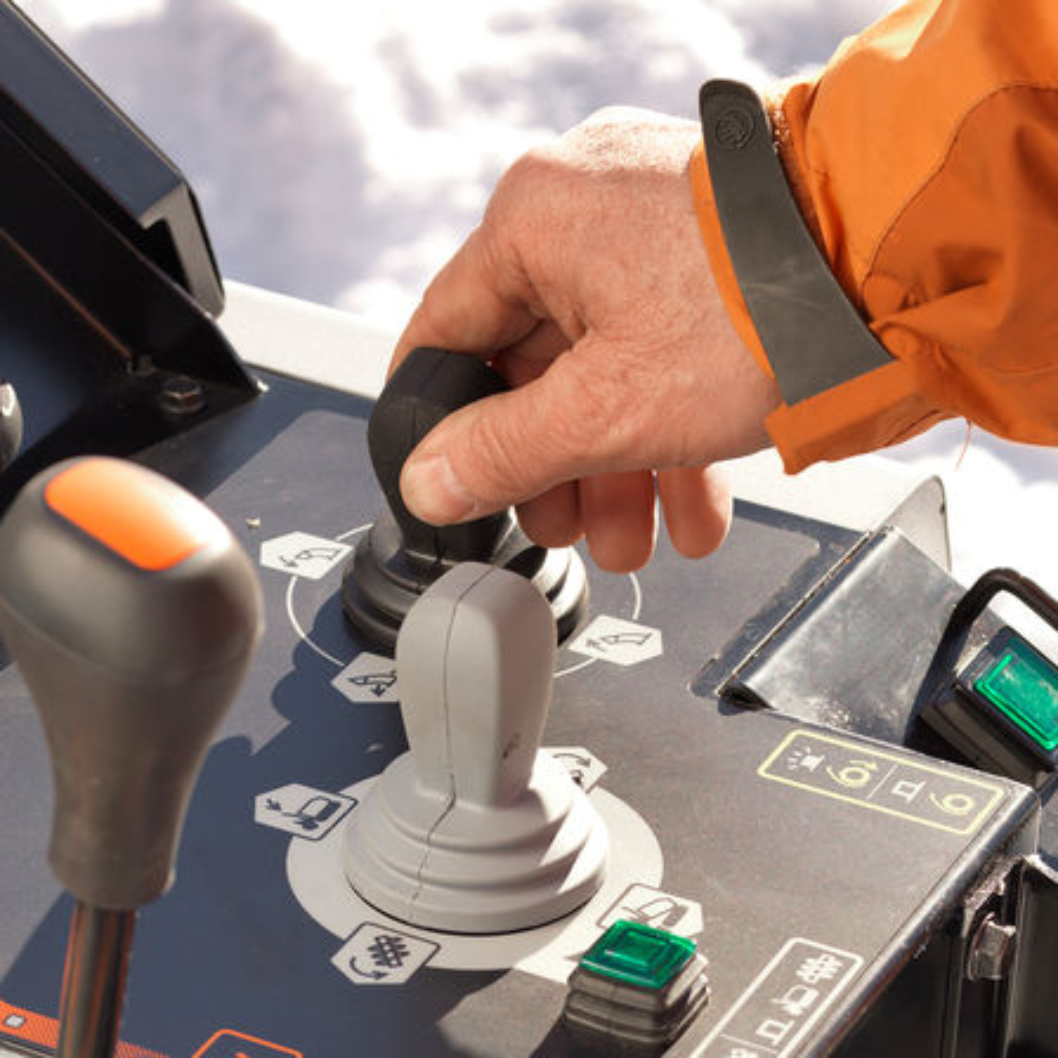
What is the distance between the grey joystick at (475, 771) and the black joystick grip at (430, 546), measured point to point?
10.8 cm
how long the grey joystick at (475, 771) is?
9.0 cm
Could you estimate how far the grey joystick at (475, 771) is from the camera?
76.9 cm
